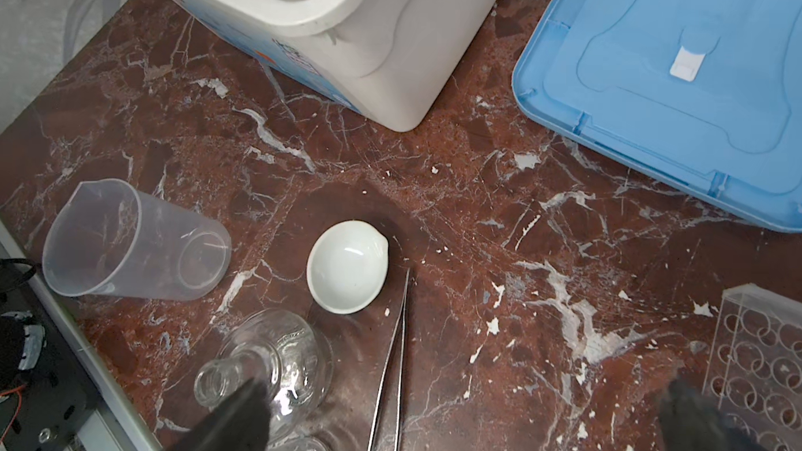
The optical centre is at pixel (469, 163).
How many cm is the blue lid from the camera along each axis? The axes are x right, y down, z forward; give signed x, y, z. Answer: (20.7, -9.1, 31.6)
